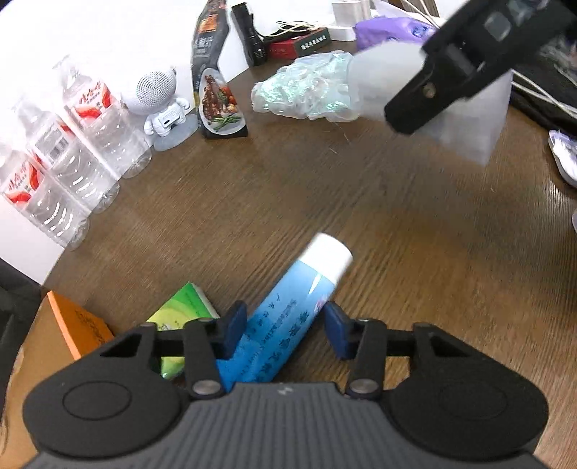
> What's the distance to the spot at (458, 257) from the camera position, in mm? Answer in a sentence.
The spot at (458, 257) appears at a camera distance of 158 mm.
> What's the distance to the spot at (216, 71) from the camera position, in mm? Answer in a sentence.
The spot at (216, 71) appears at a camera distance of 234 mm.
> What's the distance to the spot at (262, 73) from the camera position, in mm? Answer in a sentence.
The spot at (262, 73) appears at a camera distance of 400 mm.
